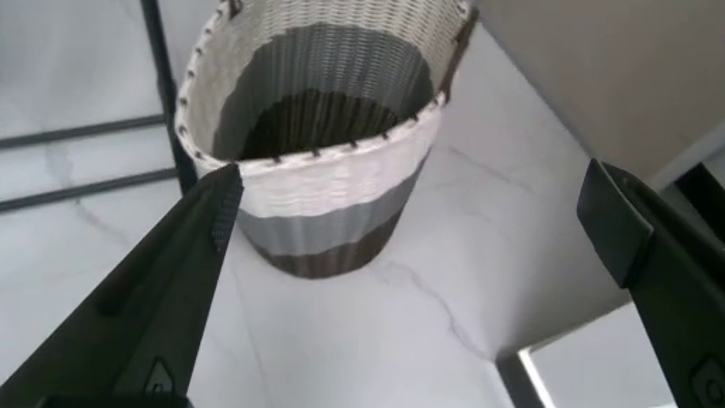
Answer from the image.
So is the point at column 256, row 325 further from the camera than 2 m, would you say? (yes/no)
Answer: no
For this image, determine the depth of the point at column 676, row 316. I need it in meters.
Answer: about 0.131 m
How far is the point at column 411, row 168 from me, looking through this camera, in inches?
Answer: about 24.7 in
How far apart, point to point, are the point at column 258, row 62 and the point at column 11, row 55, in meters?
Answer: about 0.668 m
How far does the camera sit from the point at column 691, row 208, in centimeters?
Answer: about 115.1 cm
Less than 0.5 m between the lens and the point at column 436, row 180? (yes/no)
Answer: no
